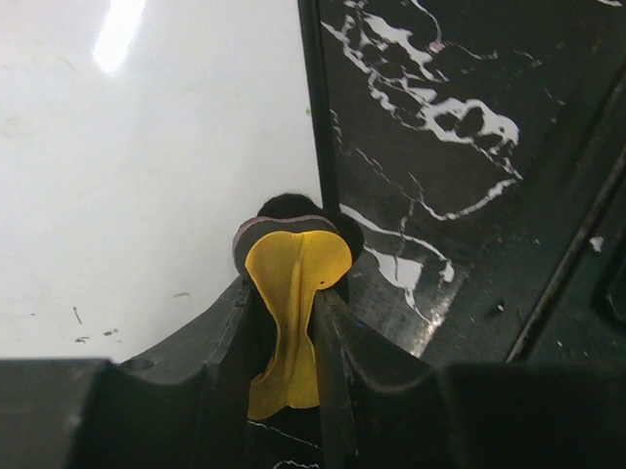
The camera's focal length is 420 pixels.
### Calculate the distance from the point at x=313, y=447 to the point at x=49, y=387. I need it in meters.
They're about 0.158 m apart.

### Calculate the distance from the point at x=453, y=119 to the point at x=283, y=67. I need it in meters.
They're about 0.106 m apart.

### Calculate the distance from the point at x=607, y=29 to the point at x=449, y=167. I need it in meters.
They're about 0.103 m apart.

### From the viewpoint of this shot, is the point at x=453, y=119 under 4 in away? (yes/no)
no

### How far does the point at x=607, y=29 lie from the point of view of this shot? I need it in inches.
I'd say 8.1 in.

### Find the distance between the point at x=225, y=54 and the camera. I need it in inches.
Its depth is about 4.7 in.

